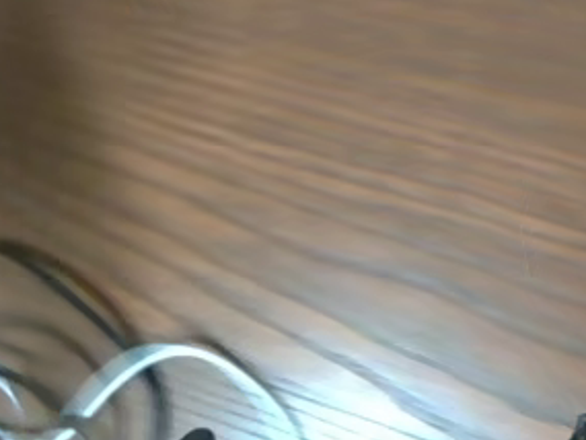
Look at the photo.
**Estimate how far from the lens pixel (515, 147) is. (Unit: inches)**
Pixel (515, 147) sits about 9.0 inches away.

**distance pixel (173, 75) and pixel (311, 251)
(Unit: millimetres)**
About 95 millimetres apart.

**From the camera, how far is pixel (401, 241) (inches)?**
Around 9.7 inches.

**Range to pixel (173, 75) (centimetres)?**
Close to 28.8 centimetres.

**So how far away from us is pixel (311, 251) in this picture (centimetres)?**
Its depth is about 26.2 centimetres.

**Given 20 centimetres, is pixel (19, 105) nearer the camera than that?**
Nope.

